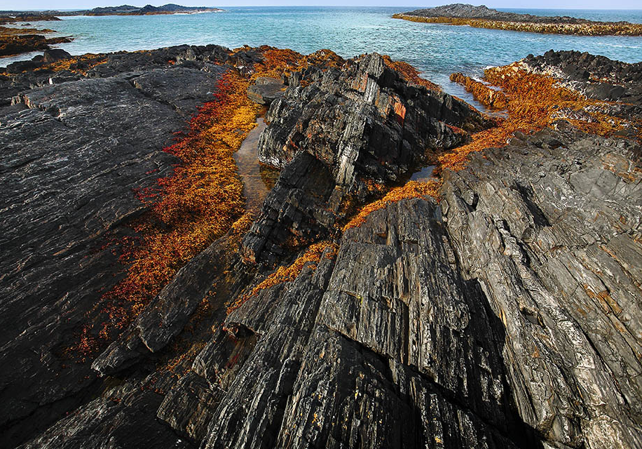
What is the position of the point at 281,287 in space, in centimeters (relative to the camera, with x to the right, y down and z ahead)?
(-199, 320, 1410)

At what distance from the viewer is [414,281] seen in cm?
1232

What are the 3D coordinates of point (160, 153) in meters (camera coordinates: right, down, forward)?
(-14.96, -6.66, 25.91)

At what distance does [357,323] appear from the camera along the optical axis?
10990mm

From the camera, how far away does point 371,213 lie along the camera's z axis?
18.9 metres

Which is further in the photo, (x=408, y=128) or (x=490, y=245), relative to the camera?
(x=408, y=128)

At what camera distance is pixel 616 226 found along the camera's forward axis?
11.4 m

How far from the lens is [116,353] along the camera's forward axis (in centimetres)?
1219

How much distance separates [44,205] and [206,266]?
11.9m

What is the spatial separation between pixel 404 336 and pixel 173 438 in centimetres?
880

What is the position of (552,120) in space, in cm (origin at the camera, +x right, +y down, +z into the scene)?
(2715, -1222, 3182)

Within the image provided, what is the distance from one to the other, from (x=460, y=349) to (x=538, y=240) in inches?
284

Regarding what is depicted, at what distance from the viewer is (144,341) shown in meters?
12.7

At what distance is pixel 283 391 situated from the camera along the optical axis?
29.7 feet

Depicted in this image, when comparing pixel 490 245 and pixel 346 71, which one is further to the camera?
pixel 346 71

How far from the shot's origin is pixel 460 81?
5255 cm

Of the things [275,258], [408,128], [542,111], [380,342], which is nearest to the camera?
[380,342]

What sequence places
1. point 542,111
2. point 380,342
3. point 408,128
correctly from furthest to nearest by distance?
point 542,111 → point 408,128 → point 380,342

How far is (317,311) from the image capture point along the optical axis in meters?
12.0

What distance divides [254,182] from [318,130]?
748cm

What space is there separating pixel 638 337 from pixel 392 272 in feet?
27.0

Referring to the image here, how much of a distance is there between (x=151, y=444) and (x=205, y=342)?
14.1 ft
